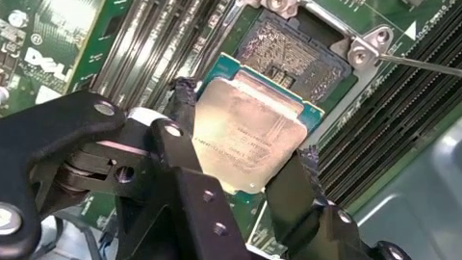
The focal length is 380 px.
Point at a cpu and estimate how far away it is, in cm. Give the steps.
Location: (248, 133)
Edge pixels: (195, 104), (288, 158)
Apparent span = sqrt((288 - 195)^2 + (158 - 104)^2) = 108 px
Real span: about 4.2 cm
Depth = focal length * real span / apparent span = 380 * 4.2 / 108 = 14.8 cm
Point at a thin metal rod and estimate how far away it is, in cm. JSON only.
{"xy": [442, 68], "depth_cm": 13.8}
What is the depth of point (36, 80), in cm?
19.6
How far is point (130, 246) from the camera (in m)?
0.098
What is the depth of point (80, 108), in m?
0.100
